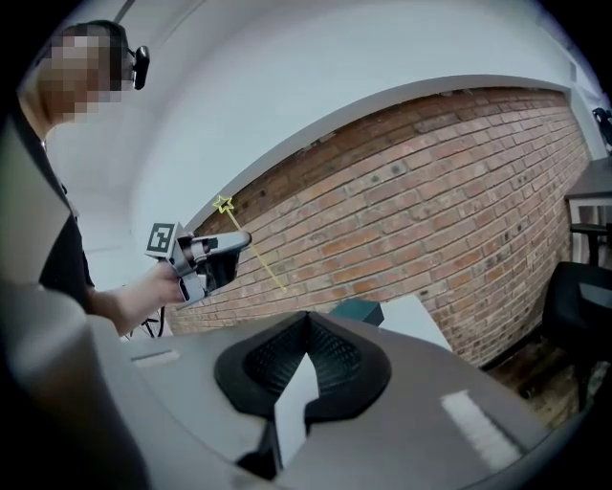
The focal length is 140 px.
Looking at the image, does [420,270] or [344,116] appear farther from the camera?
[420,270]

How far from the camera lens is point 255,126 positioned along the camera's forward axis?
0.457 metres

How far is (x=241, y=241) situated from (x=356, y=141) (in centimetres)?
54.6

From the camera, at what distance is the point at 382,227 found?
48.6 cm

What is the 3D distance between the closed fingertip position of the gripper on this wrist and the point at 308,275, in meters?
0.505

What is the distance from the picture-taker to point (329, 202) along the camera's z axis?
0.542 m

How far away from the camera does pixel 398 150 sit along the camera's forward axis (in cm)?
43.0

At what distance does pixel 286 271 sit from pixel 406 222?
0.525 meters

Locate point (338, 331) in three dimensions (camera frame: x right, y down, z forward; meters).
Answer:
(0.017, 0.051, 0.074)

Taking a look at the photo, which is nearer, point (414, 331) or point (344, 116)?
point (414, 331)

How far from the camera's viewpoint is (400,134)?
0.416 m

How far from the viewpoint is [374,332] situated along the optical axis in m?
0.071

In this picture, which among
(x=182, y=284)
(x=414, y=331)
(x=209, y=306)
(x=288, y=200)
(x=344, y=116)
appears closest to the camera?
(x=182, y=284)

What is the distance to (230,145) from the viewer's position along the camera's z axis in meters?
0.502

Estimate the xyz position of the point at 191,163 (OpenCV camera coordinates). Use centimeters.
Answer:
(-62.9, -43.0, 59.9)

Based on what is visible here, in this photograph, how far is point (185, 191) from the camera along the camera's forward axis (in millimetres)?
635

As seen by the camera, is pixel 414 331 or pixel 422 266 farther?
pixel 422 266

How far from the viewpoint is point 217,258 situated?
0.827 feet

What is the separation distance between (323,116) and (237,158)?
359 mm

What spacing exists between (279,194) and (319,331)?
0.603 m

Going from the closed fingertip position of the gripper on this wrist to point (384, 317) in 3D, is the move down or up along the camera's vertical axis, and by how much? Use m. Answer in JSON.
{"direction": "down", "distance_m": 0.200}

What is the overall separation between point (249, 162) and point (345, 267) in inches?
21.55

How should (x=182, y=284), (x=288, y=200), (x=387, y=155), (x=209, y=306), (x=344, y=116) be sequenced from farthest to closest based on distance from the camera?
(x=209, y=306), (x=288, y=200), (x=387, y=155), (x=344, y=116), (x=182, y=284)

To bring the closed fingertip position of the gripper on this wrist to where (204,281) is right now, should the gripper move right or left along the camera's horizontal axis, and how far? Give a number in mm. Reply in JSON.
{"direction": "left", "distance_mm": 167}

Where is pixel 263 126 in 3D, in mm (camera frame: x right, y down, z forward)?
(-168, -437, 447)

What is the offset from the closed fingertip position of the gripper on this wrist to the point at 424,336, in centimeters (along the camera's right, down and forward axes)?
(29.9, 18.3, 16.0)

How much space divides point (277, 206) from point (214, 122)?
566 millimetres
